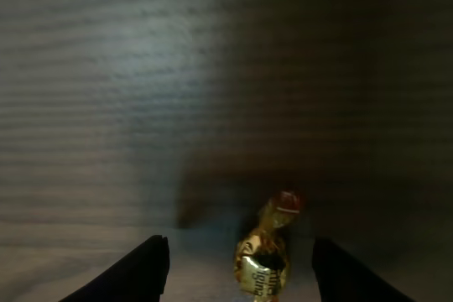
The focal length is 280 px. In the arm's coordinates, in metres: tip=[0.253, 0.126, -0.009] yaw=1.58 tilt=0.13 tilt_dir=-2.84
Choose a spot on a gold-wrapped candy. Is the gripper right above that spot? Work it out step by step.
Gold-wrapped candy: pixel (261, 259)
Going straight down, the gripper lands at: (245, 237)
Offset right in the image ≈ 0.005 m
Offset up in the image ≈ -0.002 m
Image right, in the arm's axes = (cos(yaw), sin(yaw)) = (cos(1.58), sin(1.58)) = (-0.009, 1.000)
Image up, in the arm's axes = (-sin(yaw), cos(yaw)) = (-1.000, -0.009)
Move = offset right * image right + offset up * image up = 0.005 * (-0.009, 1.000) + (-0.002) * (-1.000, -0.009) = (0.002, 0.005) m
New position = tip + move = (0.253, 0.126) + (0.002, 0.005) = (0.255, 0.131) m
Length of the move = sqrt(0.002^2 + 0.005^2) = 0.005 m
Lined up (within 0.02 m)? 0.005 < 0.02, so yes
